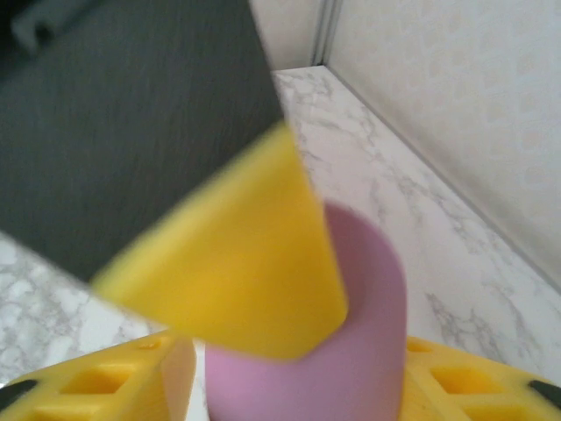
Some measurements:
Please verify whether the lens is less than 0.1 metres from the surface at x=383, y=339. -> yes
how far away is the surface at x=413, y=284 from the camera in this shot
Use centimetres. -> It's about 42.4 centimetres away.
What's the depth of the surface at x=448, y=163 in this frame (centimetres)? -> Around 58.6 centimetres.
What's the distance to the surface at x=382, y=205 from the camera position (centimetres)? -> It's 50.9 centimetres away.
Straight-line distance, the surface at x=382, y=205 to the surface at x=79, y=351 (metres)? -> roughly 0.416 metres
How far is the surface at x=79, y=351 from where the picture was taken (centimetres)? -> Close to 32.9 centimetres.
